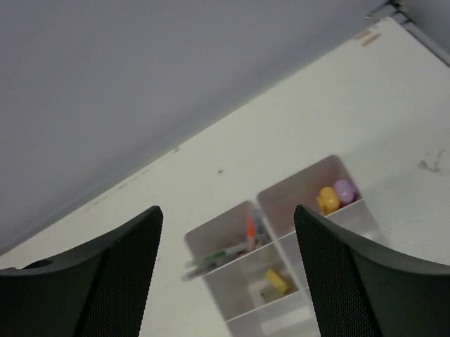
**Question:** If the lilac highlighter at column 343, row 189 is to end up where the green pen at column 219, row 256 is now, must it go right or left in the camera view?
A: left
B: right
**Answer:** A

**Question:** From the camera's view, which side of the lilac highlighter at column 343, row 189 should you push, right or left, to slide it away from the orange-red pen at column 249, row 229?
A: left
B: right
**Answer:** A

